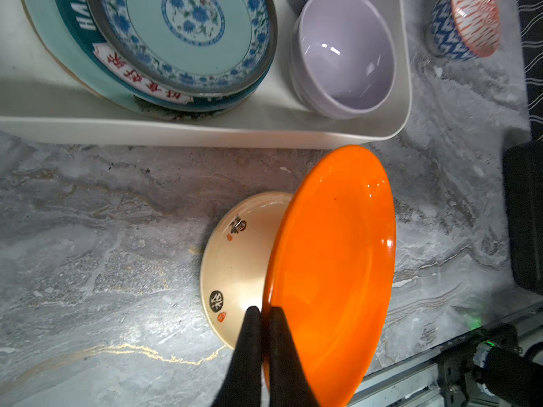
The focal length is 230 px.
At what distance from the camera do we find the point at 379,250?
18.3 centimetres

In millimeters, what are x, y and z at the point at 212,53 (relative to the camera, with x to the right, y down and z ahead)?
(-55, -131, 205)

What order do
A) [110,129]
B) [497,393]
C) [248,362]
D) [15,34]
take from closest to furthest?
[248,362]
[110,129]
[15,34]
[497,393]

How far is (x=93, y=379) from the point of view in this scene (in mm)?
189

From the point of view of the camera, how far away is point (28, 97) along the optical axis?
0.169 meters

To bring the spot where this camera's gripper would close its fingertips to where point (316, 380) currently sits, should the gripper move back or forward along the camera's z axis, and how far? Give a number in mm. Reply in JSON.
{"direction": "forward", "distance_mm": 50}

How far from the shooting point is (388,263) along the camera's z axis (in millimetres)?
186

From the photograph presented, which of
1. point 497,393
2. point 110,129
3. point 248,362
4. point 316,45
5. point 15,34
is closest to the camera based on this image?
point 248,362

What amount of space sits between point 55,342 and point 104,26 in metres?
0.230

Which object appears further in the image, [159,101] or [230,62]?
[230,62]

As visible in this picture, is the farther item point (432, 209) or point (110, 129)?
point (432, 209)

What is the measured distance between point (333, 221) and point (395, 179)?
0.229 metres

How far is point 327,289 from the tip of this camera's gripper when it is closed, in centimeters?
7.1

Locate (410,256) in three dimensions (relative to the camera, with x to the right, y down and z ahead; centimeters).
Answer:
(19.8, 7.0, 33.5)

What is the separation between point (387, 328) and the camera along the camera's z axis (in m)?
0.314

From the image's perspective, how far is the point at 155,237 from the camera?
20.6 centimetres

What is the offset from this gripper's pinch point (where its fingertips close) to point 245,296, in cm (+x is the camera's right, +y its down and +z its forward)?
(-2.5, 4.1, 13.9)

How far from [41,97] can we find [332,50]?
274mm

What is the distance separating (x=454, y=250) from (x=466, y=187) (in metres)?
0.103

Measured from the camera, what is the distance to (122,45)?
0.171 metres

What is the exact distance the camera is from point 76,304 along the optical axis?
0.604ft

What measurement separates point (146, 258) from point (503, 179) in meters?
0.600

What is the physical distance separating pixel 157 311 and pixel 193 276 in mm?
39

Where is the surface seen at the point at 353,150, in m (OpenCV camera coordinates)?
(0.047, -0.029, 0.132)

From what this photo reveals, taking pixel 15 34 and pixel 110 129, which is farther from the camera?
pixel 15 34

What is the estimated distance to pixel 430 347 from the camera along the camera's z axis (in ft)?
1.134

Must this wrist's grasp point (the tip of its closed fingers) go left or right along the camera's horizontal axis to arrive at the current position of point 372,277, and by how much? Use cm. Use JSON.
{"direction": "right", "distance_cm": 8.1}
